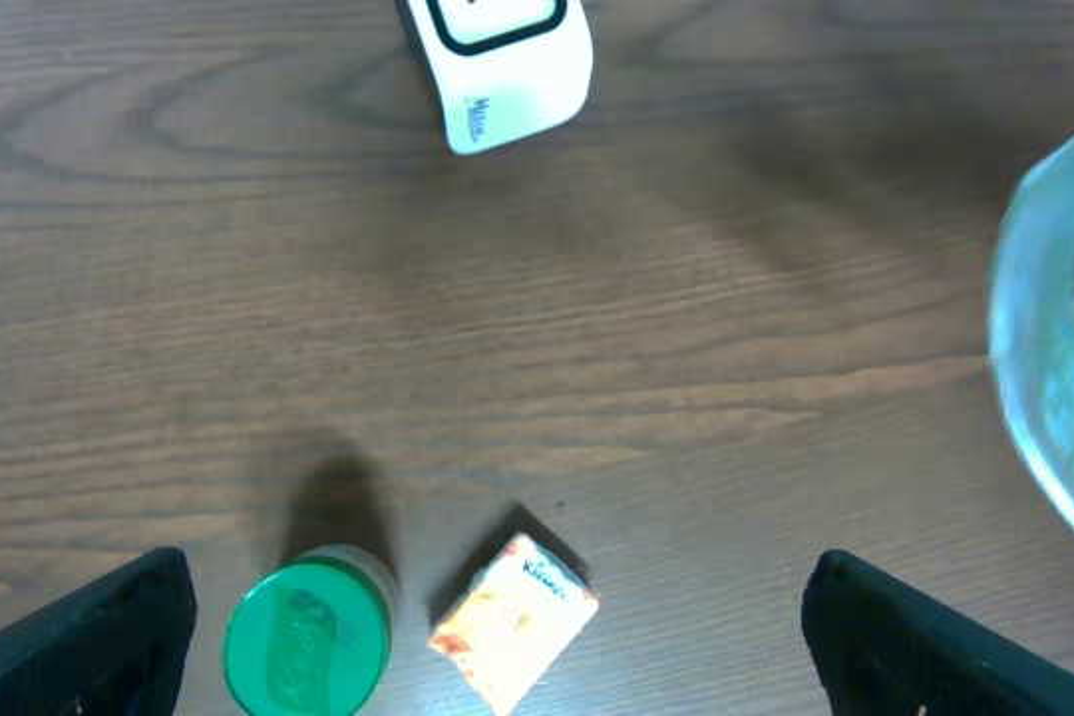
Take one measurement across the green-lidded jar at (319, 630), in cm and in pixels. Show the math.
True span ~ 6.5 cm
Opposite edges: (227, 630), (392, 630)
Apparent span = 392 - 227 = 165 px
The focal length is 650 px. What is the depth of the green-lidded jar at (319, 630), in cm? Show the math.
Distance from the camera = focal length * true span / apparent span = 650 * 6.5 / 165 = 25.6 cm
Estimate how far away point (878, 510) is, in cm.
36.8
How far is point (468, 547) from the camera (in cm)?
34.9
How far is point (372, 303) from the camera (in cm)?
37.0
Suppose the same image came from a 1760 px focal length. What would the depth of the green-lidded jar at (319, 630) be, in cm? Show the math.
Distance from the camera = focal length * true span / apparent span = 1760 * 6.5 / 165 = 69.3 cm
